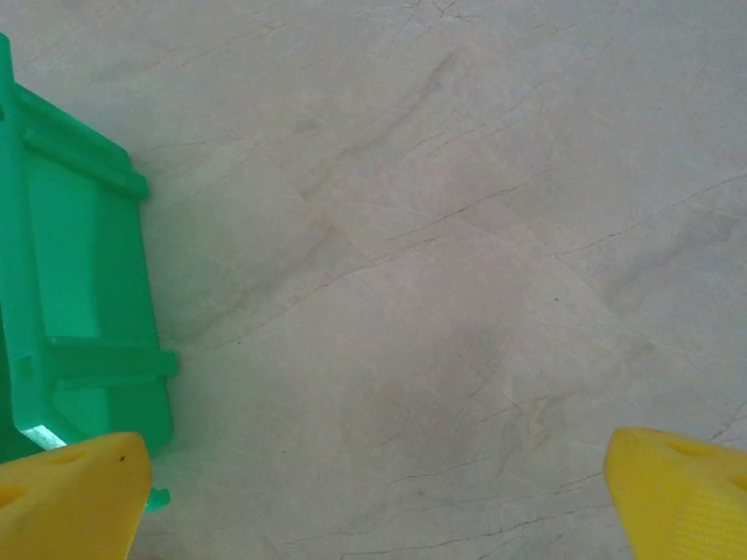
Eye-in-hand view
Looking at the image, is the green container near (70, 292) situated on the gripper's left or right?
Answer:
left
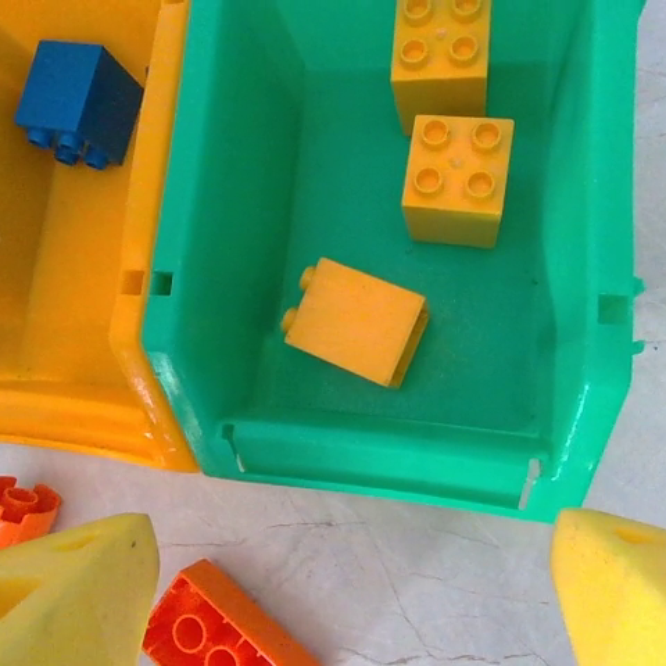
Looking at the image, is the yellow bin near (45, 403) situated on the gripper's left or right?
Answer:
left
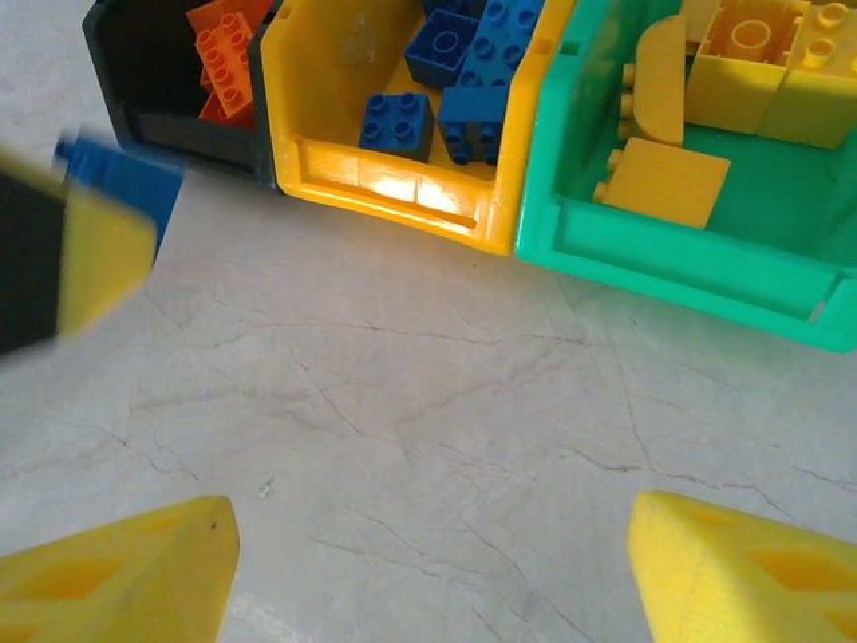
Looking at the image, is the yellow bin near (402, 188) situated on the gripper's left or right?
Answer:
left
